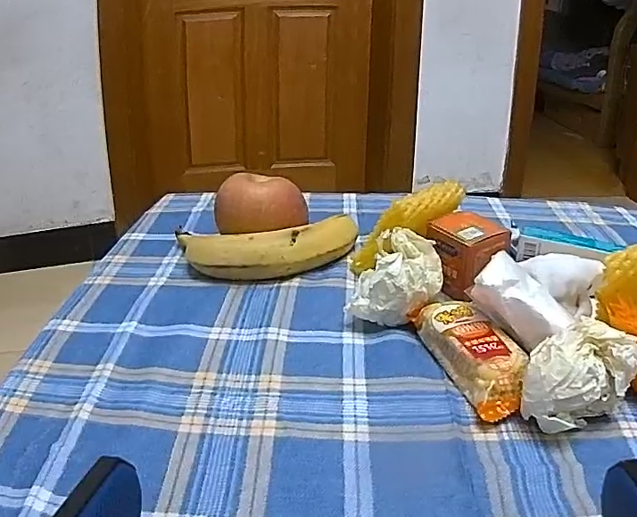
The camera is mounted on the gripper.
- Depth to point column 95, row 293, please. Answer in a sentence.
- I'd estimate 398 mm.
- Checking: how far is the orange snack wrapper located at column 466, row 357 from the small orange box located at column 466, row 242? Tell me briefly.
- Somewhere around 95 mm.
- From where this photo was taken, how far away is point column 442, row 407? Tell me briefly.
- Depth: 279 mm.
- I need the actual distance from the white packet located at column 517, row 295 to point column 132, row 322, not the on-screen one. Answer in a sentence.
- The distance is about 251 mm.
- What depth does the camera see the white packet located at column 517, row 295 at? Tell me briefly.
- Around 299 mm.
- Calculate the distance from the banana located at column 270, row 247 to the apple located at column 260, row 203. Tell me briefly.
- Estimated: 43 mm.
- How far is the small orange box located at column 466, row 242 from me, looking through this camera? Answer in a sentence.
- It's roughly 356 mm from the lens.
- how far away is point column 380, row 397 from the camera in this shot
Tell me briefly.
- Roughly 290 mm.
